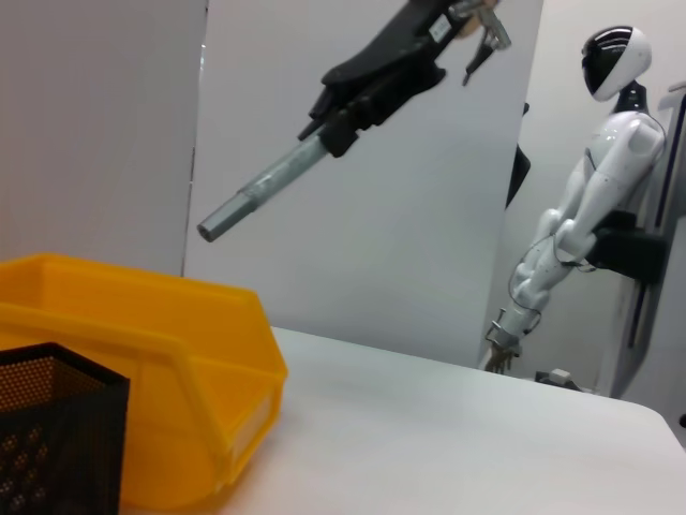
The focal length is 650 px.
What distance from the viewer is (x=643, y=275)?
1.937 m

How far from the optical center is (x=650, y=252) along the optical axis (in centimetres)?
192.1

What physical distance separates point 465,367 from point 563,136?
196.7 cm

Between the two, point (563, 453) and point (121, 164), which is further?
point (121, 164)

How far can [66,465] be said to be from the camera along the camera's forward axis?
315 millimetres

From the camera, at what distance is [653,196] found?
1.995 metres

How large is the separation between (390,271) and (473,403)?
0.730 ft

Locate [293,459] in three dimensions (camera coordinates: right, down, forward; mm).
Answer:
(-33, 154, 505)

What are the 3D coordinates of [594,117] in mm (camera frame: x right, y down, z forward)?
(972, -538, 2480)

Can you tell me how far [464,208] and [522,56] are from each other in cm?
18.8

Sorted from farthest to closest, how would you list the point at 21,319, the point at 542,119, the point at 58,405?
the point at 542,119, the point at 21,319, the point at 58,405

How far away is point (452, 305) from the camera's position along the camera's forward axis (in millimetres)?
830

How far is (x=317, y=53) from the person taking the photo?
0.801 meters

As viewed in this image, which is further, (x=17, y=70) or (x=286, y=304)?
(x=286, y=304)

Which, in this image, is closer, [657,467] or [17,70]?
[17,70]

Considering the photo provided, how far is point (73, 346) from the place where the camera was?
0.392m

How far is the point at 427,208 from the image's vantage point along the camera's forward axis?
2.675ft

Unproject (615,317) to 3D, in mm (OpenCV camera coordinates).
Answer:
(903, 183, 2126)

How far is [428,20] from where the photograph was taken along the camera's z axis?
21.03 inches

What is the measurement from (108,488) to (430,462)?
27.5cm

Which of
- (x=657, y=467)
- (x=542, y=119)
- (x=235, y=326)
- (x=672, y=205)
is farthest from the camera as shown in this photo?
(x=542, y=119)

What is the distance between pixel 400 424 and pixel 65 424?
34.9 centimetres

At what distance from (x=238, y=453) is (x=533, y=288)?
161.9 centimetres
